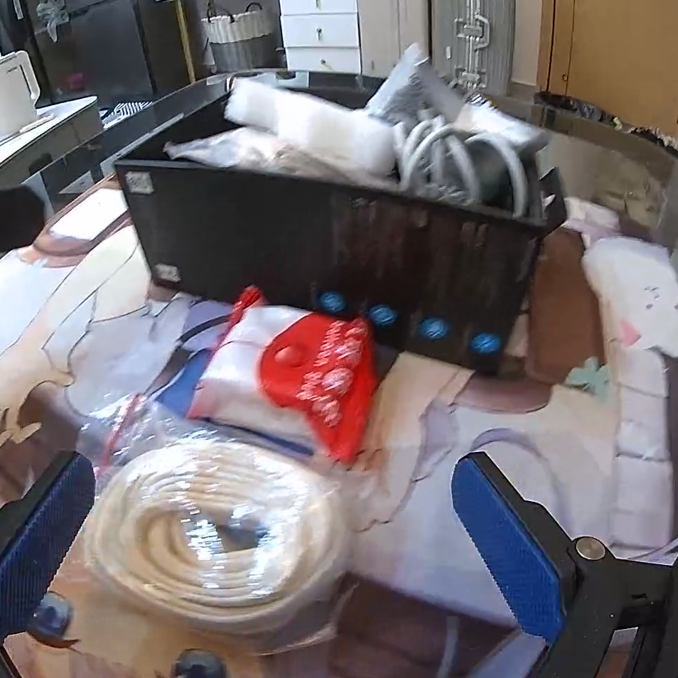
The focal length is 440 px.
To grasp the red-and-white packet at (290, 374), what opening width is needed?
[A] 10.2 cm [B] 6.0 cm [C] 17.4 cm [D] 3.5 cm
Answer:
B
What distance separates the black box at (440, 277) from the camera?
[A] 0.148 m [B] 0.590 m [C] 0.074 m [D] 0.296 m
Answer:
A
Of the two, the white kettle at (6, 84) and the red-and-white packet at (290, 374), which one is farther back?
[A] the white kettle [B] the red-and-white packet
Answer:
A
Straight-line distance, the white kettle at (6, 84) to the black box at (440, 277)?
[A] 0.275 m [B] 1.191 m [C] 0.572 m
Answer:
B
